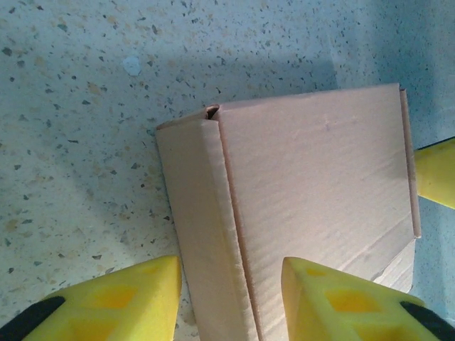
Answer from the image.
Looking down the gripper's axis, how far ahead of the tips is the box located at (306,175) (millimeters)?
Approx. 34 millimeters.
Before approaching the box located at (306,175), how far must I move horizontally and vertically to be lined up (millimeters)?
31 millimeters right; 19 millimeters up.
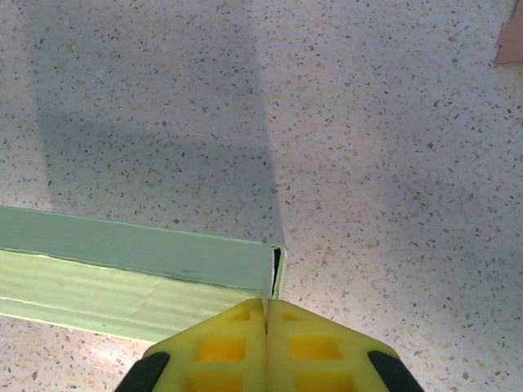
Looking down the gripper's axis, how far ahead of the tips is the cardboard located at (139,282) (millimeters)?
Approx. 19 millimeters.
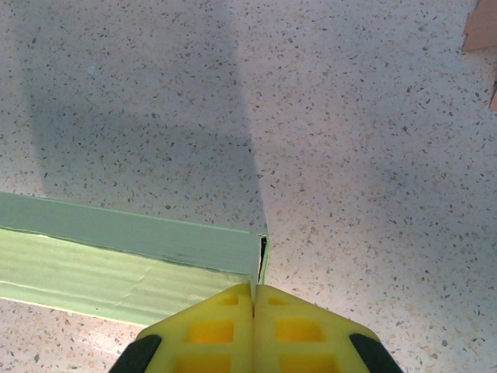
Looking down the gripper's axis, how far ahead of the tips is the cardboard located at (133,268) (millimeters)?
Approx. 14 millimeters.
